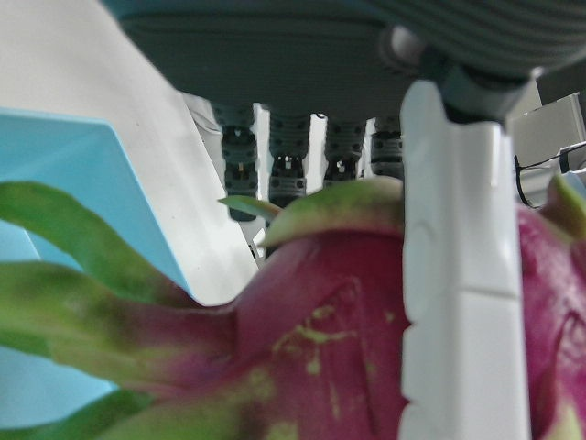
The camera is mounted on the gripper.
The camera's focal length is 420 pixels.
distance from the spot at pixel column 355, row 28 to the spot at pixel column 310, row 27 (inches)?
0.3
Give me the range from the camera to the spot at pixel column 355, row 28. I need it in inches.
3.1
What's the distance to the spot at pixel column 310, row 27 from the camera position (inches)?
3.1
What distance is the spot at pixel column 202, row 38 from the camera at (inches)?
3.5
The spot at pixel column 385, row 343 — depth (inches)?
3.6
What's the distance between the spot at pixel column 502, row 167 and the spot at pixel column 202, row 38 (inches)?
2.5
